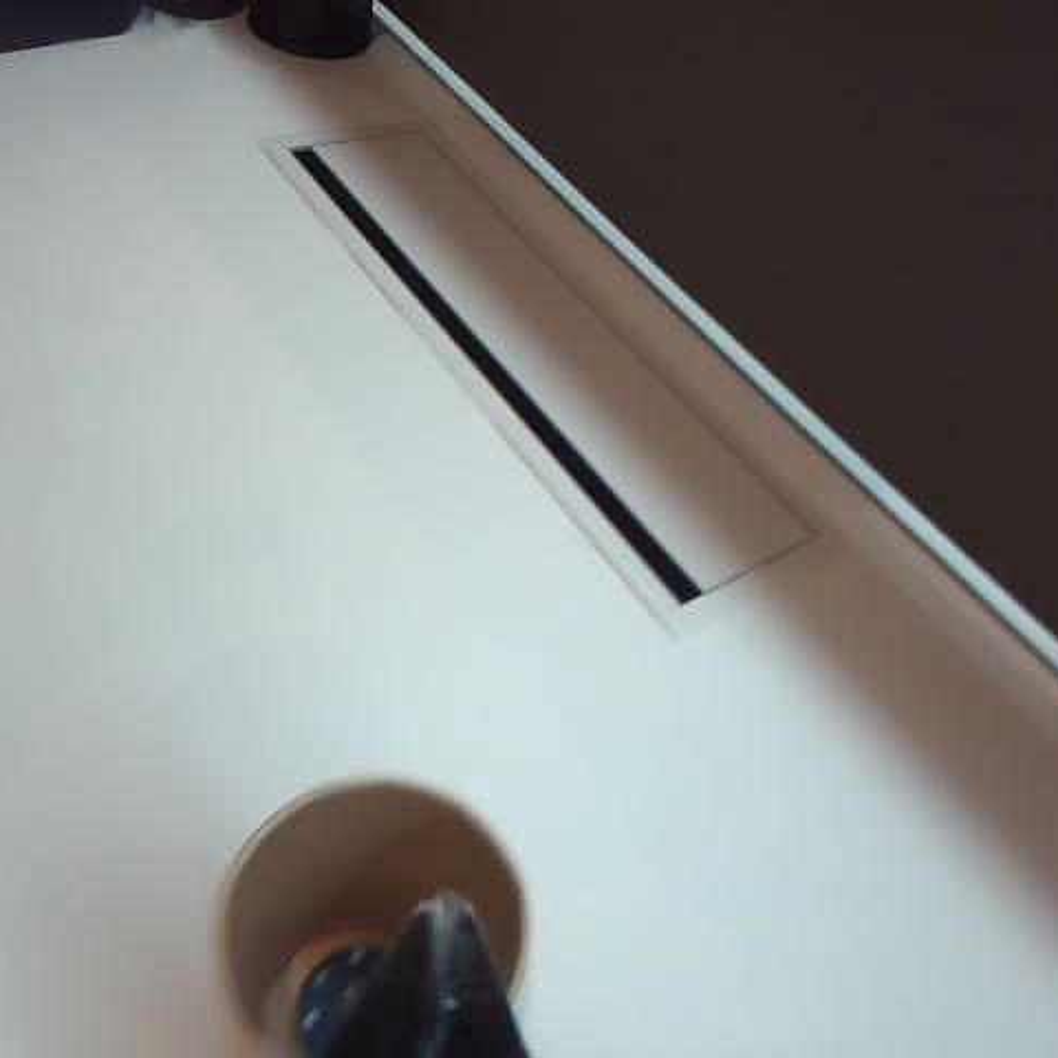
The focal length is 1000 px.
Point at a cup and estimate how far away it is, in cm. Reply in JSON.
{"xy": [340, 865], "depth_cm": 27.1}
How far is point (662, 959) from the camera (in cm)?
33.6
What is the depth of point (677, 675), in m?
0.411
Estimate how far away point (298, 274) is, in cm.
52.1
